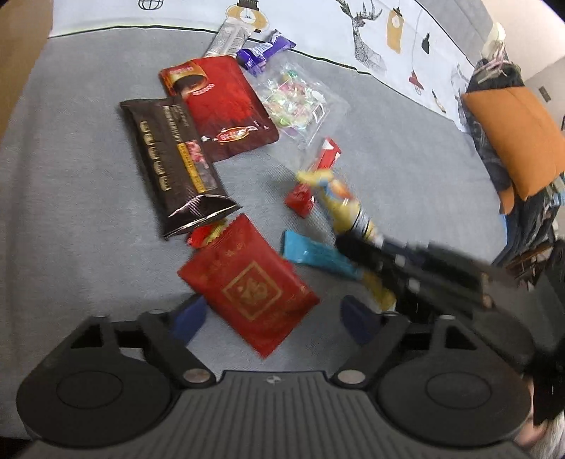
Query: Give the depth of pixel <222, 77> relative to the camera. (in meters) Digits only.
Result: 0.204
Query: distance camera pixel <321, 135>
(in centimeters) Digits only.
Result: 26.0
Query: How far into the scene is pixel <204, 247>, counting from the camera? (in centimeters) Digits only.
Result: 16.0
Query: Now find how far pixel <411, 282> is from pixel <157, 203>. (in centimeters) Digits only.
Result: 16.2
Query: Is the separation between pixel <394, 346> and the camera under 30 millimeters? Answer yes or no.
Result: No
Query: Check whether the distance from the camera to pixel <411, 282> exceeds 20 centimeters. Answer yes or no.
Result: No
